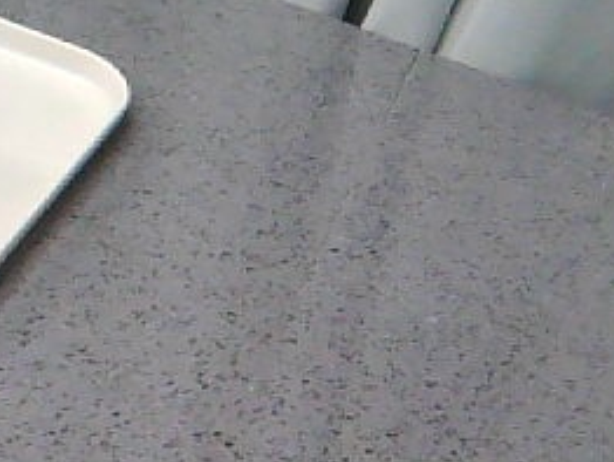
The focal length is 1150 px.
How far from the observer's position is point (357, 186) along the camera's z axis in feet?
1.639

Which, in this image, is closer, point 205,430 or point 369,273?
point 205,430

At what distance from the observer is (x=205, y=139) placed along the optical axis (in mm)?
497

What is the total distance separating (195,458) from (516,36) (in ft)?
1.162

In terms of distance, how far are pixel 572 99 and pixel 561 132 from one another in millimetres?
60

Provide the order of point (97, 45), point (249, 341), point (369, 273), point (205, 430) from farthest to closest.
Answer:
point (97, 45) > point (369, 273) > point (249, 341) > point (205, 430)

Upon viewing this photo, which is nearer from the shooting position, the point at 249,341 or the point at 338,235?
the point at 249,341

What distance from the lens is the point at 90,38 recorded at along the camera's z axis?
54.2 cm

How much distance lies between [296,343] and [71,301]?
0.079 meters

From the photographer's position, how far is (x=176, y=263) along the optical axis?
420mm

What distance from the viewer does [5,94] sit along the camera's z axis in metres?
0.478

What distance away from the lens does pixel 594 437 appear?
0.407 meters

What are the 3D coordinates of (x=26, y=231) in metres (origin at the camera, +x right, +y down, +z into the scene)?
(-0.101, 0.000, 0.410)

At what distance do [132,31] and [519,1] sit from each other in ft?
0.649

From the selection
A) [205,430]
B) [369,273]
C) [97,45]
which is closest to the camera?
[205,430]

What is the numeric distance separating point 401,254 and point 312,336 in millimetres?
74

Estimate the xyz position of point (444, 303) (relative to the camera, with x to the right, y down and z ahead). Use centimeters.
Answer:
(5.2, 2.8, 44.6)

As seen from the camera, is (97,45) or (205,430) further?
(97,45)

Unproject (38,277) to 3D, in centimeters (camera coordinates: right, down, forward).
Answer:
(-9.2, 1.6, 39.1)

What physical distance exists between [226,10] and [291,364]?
268 mm

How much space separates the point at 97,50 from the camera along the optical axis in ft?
1.756

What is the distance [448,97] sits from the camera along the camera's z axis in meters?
0.591

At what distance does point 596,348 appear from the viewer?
0.451 metres
